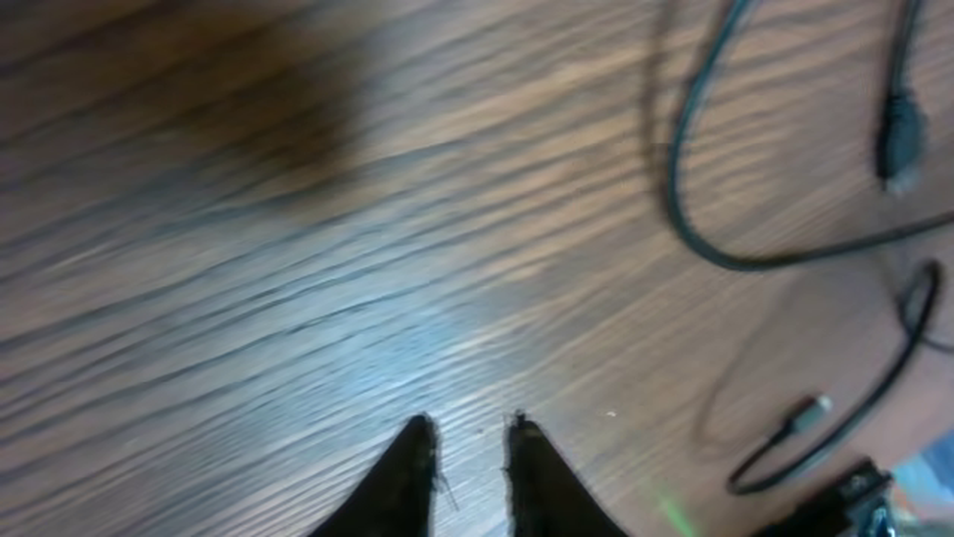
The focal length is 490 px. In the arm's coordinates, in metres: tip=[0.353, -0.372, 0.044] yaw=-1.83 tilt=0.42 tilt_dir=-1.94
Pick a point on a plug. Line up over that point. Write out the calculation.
Plug: pixel (899, 148)
Where the gripper would land: (403, 311)
Gap right in the image ≈ 0.195 m
Gap up in the image ≈ 0.028 m
Image right, in the arm's axes = (cos(yaw), sin(yaw)) = (cos(-1.83), sin(-1.83)) = (-0.256, -0.967)
Image up, in the arm's axes = (-sin(yaw), cos(yaw)) = (0.967, -0.256)
Move = gap right * image right + gap up * image up = 0.195 * (-0.256, -0.967) + 0.028 * (0.967, -0.256) = (-0.023, -0.196) m
Goal = tip + move = (0.353, -0.372) + (-0.023, -0.196) = (0.330, -0.568) m
Length of the move = sqrt((-0.023)^2 + (-0.196)^2) = 0.197 m
Lined up before the move (within 0.02 m)? 0.197 >= 0.02, so no
